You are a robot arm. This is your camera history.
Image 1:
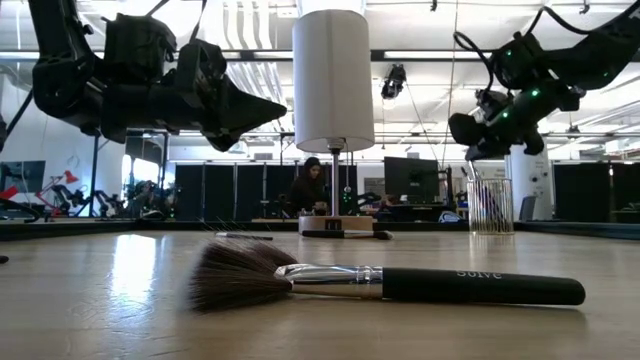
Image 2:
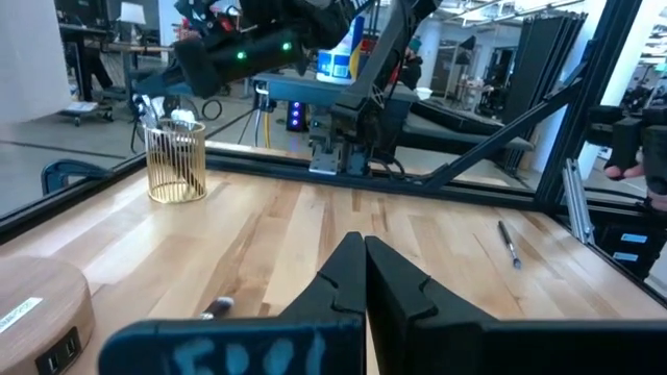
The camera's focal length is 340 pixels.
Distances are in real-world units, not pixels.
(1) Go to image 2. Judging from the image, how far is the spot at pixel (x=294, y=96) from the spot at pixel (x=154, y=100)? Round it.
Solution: 49 centimetres
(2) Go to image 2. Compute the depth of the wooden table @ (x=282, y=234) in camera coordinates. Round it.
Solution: 43 centimetres
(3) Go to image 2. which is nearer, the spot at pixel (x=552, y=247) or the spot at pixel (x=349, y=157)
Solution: the spot at pixel (x=552, y=247)
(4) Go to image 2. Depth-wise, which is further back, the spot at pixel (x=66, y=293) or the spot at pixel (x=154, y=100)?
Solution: the spot at pixel (x=154, y=100)
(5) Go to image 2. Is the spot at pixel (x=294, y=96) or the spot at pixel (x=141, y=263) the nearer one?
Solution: the spot at pixel (x=141, y=263)
